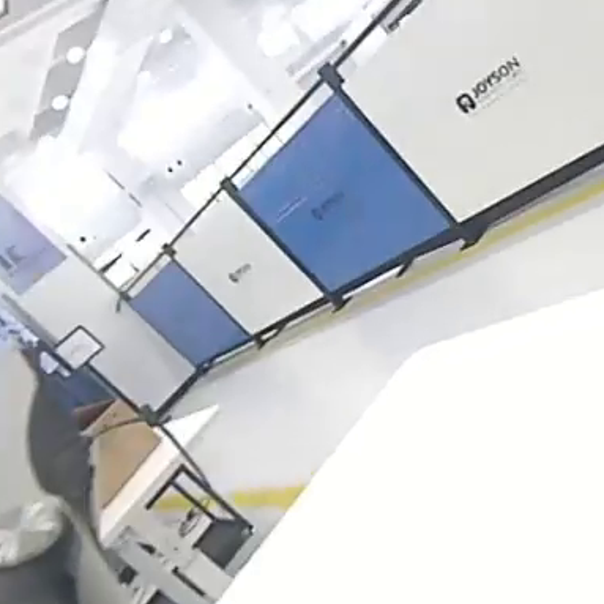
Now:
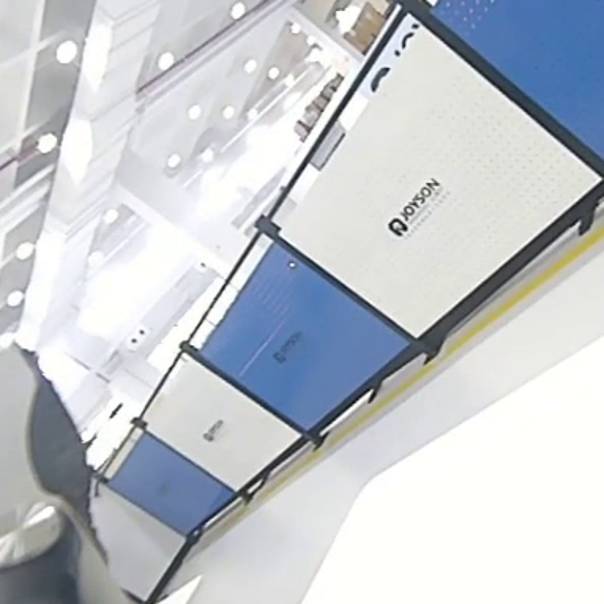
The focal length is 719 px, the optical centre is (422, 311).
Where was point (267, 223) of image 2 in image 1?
[331, 72]
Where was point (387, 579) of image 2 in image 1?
[437, 447]
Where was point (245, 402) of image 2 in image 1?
[274, 252]
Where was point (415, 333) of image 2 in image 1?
[458, 217]
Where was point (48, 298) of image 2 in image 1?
[92, 110]
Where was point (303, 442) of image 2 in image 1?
[324, 302]
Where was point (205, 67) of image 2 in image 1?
out of view
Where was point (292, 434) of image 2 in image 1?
[315, 292]
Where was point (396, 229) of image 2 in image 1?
[463, 104]
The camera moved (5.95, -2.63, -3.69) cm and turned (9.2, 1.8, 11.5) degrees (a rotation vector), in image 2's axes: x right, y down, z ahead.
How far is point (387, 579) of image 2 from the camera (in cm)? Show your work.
Match in image 1: (437, 447)
Lens distortion: small
Corrected for the turn = (437, 447) rotated by (-9.2, -1.8, -11.5) degrees = (455, 567)
Parallax in x = 455 - 387 = 68 px
Pixels from centre = 455 - 422 = 33 px
Depth = (focal length * move right - pixels from centre * move ahead) / parallax = (719 * 5.95 - 33 * (-3.69)) / 68 = (4278.05 - (-121.77)) / 68 = 4399.82 / 68 = 64.7 cm
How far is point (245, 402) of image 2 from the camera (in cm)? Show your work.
Match in image 1: (274, 252)
Lens distortion: small
Corrected for the turn = (274, 252) rotated by (-9.2, -1.8, -11.5) degrees = (253, 400)
Parallax in x = 253 - 245 = 8 px, too small to triangulate
Depth ~ 433.8 cm
